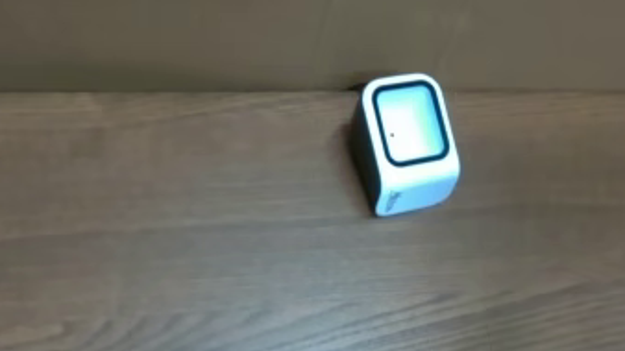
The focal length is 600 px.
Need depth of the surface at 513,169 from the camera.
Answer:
70.4 cm
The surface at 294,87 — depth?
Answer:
70.9 cm
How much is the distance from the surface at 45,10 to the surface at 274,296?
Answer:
34.5 cm
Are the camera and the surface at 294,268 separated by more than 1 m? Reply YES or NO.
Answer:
NO
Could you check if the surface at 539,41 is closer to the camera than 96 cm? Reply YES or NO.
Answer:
YES
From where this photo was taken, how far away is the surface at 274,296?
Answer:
57.4 cm
